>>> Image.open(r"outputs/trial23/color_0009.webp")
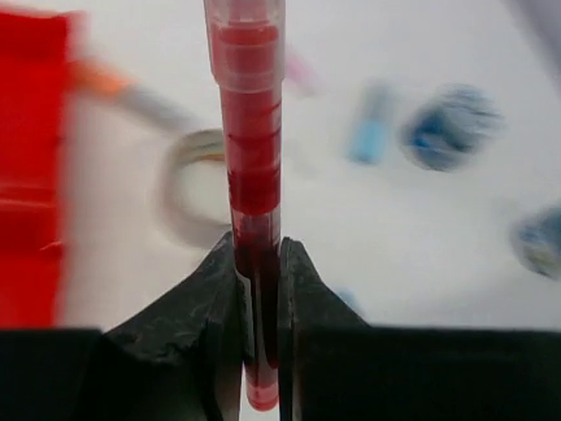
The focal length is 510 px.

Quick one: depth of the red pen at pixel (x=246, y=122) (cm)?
about 8.0 centimetres
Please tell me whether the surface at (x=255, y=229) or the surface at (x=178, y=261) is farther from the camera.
the surface at (x=178, y=261)
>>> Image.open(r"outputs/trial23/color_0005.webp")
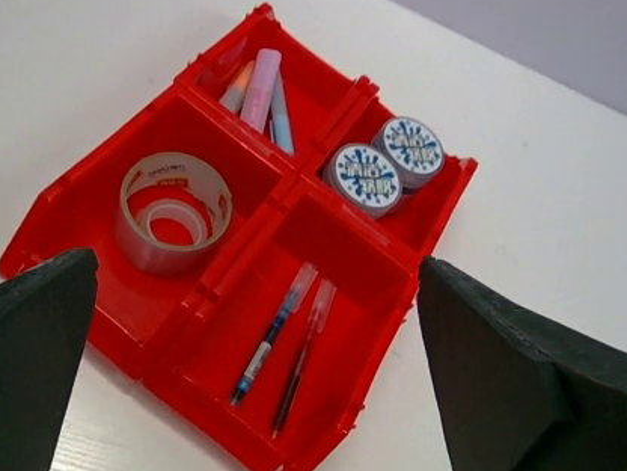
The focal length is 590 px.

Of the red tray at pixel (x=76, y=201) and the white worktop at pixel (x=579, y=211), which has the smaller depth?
the red tray
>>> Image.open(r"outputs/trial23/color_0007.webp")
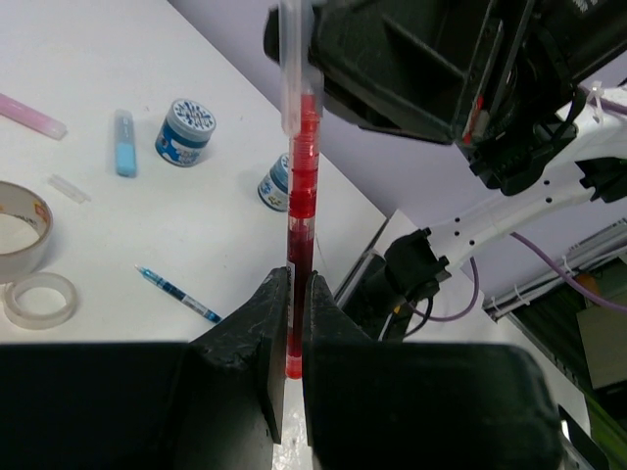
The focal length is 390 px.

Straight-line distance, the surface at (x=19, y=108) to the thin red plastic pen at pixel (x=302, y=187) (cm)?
about 48.0 centimetres
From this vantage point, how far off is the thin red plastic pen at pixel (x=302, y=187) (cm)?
about 12.4 centimetres
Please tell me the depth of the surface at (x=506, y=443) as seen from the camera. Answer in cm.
about 2.9 centimetres
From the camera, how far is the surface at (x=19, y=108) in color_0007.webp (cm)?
about 44.0 centimetres
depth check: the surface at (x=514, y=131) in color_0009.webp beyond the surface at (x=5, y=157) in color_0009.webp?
yes
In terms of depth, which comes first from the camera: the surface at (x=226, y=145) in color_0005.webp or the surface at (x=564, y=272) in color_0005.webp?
the surface at (x=226, y=145) in color_0005.webp
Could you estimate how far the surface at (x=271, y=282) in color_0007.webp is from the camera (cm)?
about 13.0 centimetres
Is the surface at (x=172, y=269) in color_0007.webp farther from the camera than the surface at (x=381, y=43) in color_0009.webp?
no
